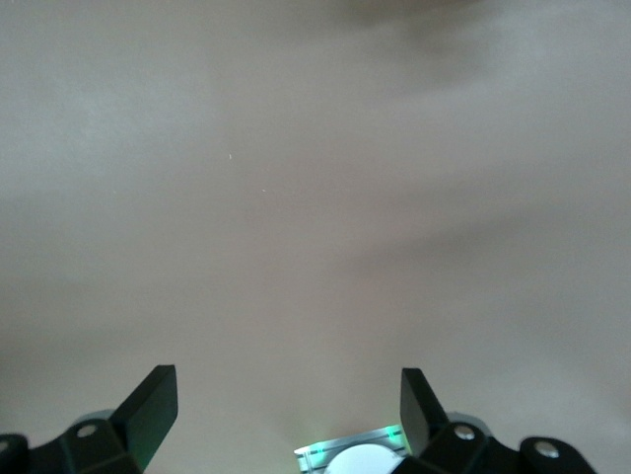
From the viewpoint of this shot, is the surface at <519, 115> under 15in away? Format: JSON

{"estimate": false}

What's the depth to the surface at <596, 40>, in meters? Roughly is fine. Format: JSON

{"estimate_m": 0.55}

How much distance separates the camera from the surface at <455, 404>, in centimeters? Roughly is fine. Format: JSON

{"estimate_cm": 70}

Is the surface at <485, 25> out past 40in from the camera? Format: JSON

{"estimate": false}

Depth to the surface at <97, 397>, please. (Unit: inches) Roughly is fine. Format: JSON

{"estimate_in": 25}

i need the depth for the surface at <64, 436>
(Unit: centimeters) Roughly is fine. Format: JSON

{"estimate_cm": 10}

